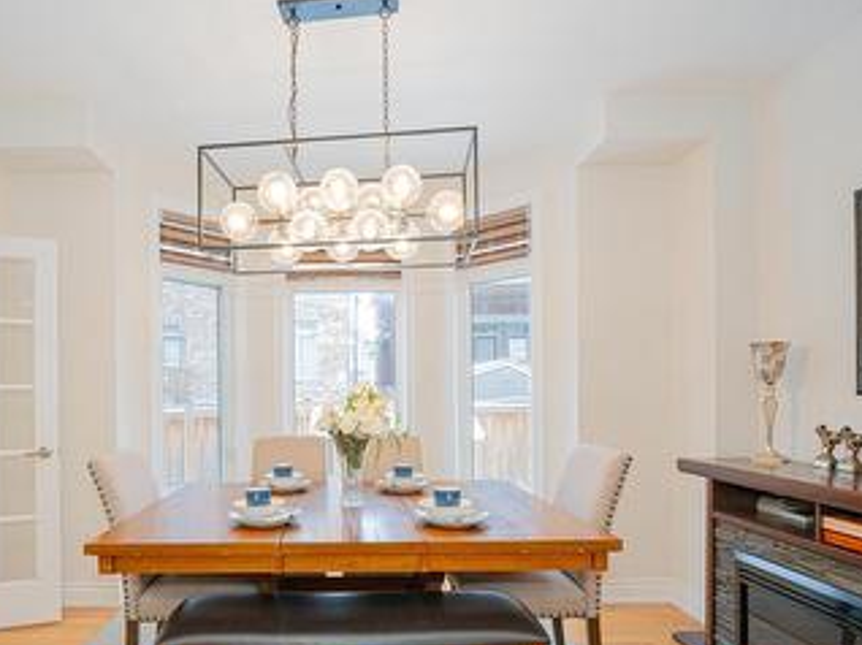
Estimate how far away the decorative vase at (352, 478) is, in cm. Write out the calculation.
Edge pixels: (352, 456), (352, 509)
Physical span ≈ 21.6 cm
Span in the image = 509 - 456 = 53 px
Focal length ≈ 640 px
Distance = focal length * physical span / span in the image = 640 * 21.6 / 53 = 260.8 cm
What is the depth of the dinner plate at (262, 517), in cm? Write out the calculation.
Edge pixels: (229, 517), (297, 517)
Physical span ≈ 22.7 cm
Span in the image = 297 - 229 = 68 px
Distance = focal length * physical span / span in the image = 640 * 22.7 / 68 = 213.6 cm
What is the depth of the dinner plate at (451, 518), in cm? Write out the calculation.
Edge pixels: (416, 516), (488, 517)
Physical span ≈ 23.9 cm
Span in the image = sqrt((488 - 416)^2 + (517 - 516)^2) = 72 px
Distance = focal length * physical span / span in the image = 640 * 23.9 / 72 = 212.4 cm
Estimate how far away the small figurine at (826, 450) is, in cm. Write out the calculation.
Edge pixels: (827, 424), (827, 469)
Physical span ≈ 17.4 cm
Span in the image = 469 - 424 = 45 px
Distance = focal length * physical span / span in the image = 640 * 17.4 / 45 = 247.5 cm
